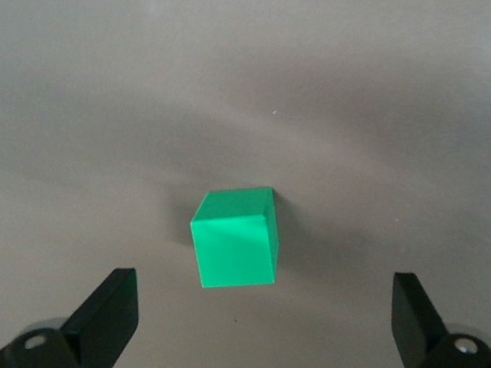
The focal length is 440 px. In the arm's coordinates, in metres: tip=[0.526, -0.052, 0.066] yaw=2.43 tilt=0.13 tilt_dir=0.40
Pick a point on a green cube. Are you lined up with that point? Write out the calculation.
Green cube: at (233, 226)
Spot straight below the gripper: (271, 271)
Error right in the image ≈ -0.015 m
Error up in the image ≈ 0.021 m
Image right, in the arm's axes = (cos(yaw), sin(yaw)) = (cos(2.43), sin(2.43)) = (-0.757, 0.653)
Image up, in the arm's axes = (-sin(yaw), cos(yaw)) = (-0.653, -0.757)
Move = error right · image right + error up · image up = -0.015 · (-0.757, 0.653) + 0.021 · (-0.653, -0.757) = (-0.002, -0.026) m
Target = tip + move = (0.526, -0.052) + (-0.002, -0.026) = (0.524, -0.078) m
Distance to move = √((-0.002)² + (-0.026)²) = 0.026 m
Lined up (within 0.02 m)? 0.026 ≥ 0.02, so no
